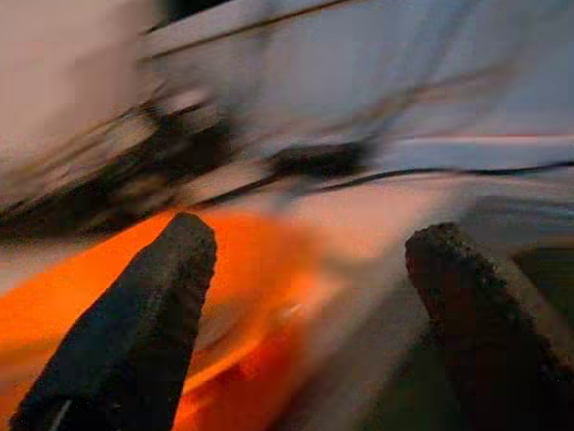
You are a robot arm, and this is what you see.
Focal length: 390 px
distance from camera to point (493,362)?
2.7 inches
At what distance from the camera does point (522,10) appear?
12.3 inches
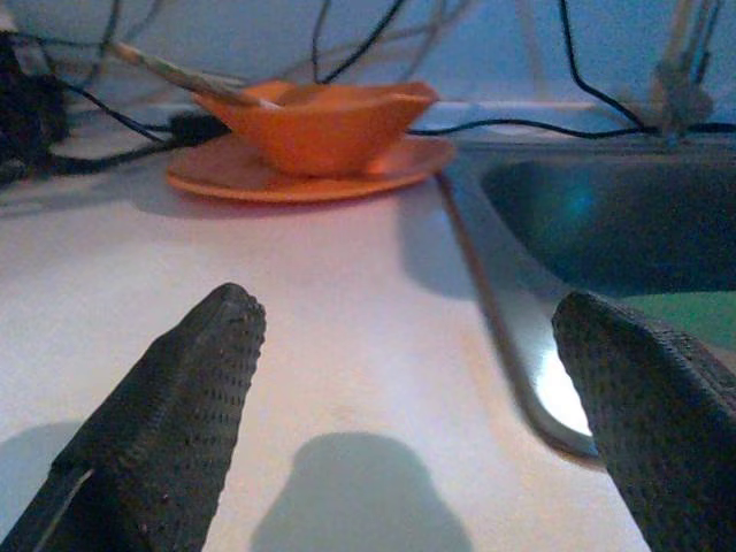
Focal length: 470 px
distance from camera to point (638,374)?
2.8 inches
At what distance from the camera does point (85,39) appear?
20.2 inches
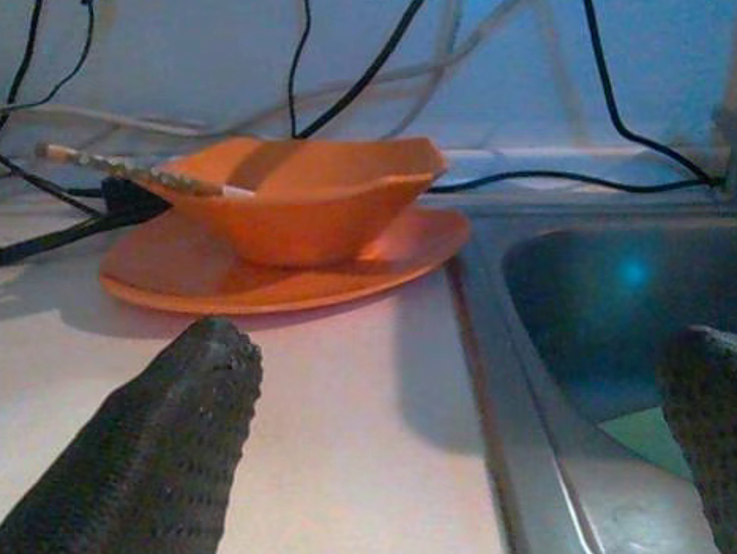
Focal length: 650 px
distance from camera to point (531,171)?
22.3 inches
At what distance from the camera does point (216,106) appear?
22.0 inches
